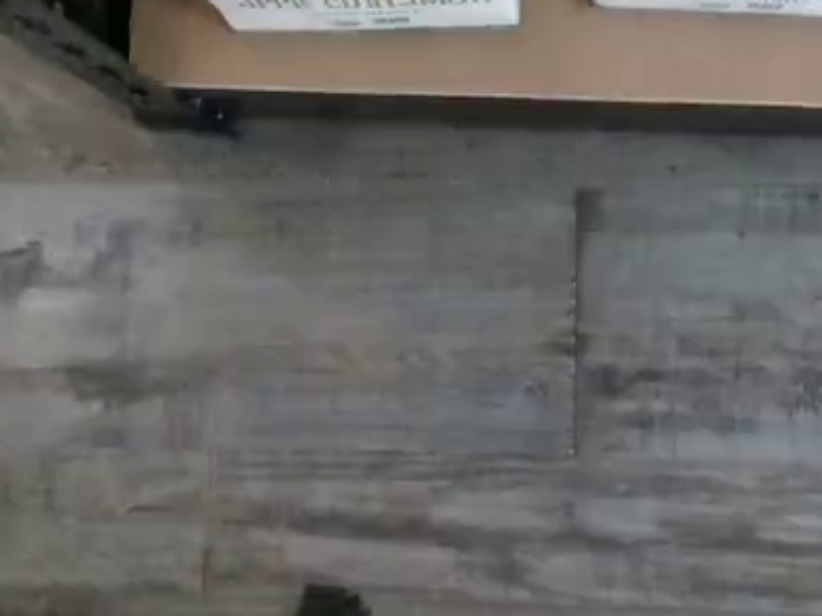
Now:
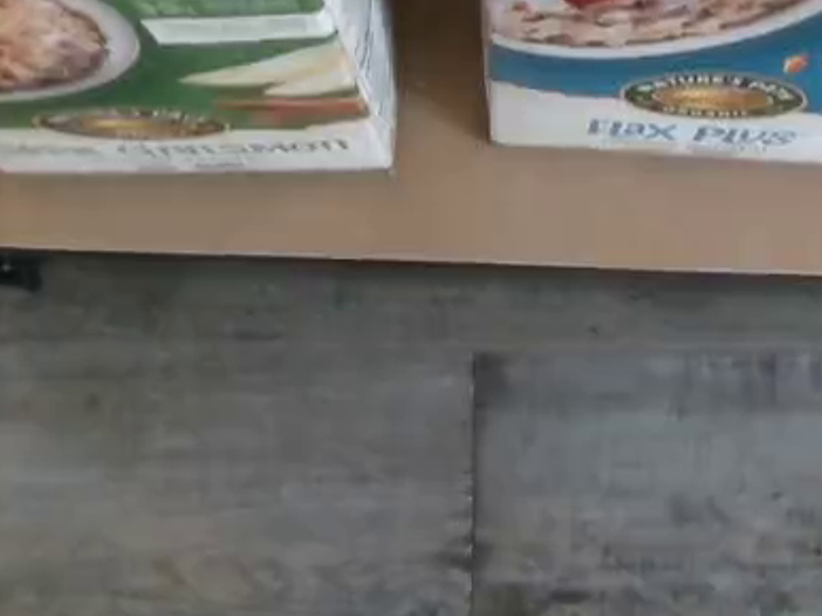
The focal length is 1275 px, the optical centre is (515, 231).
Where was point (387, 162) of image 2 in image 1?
[515, 20]
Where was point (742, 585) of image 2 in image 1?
[789, 367]
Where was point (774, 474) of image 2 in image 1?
[816, 282]
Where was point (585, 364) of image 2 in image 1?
[665, 196]
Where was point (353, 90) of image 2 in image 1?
out of view
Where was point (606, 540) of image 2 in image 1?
[681, 333]
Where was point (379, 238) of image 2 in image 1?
[508, 80]
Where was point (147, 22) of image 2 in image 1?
out of view
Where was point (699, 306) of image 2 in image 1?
[757, 150]
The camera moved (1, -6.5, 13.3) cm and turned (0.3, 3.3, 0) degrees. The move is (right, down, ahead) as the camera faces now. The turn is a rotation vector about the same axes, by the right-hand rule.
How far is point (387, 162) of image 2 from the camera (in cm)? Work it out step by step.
In image 1: (515, 20)
Lens distortion: small
Without the rotation = (515, 20) rotated by (-0.3, -3.3, 0) degrees = (442, 27)
Parallax in y = 27 - 162 = -135 px
Pixels from centre = 27 - 231 = -204 px
Depth = (focal length * move down - pixels from centre * move ahead) / parallax = (1275 * (-6.5) - (-204) * 13.3) / (-135) = (-8287.5 - (-2713.2)) / (-135) = -5574.3 / (-135) = 41.3 cm
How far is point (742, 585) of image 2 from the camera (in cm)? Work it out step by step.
In image 1: (789, 367)
Lens distortion: small
Without the rotation = (789, 367) rotated by (-0.3, -3.3, 0) degrees = (713, 372)
Parallax in y = 372 - 585 = -213 px
Pixels from centre = 372 - 231 = 141 px
Depth = (focal length * move down - pixels from centre * move ahead) / parallax = (1275 * (-6.5) - 141 * 13.3) / (-213) = (-8287.5 - 1875.3) / (-213) = -10162.8 / (-213) = 47.7 cm
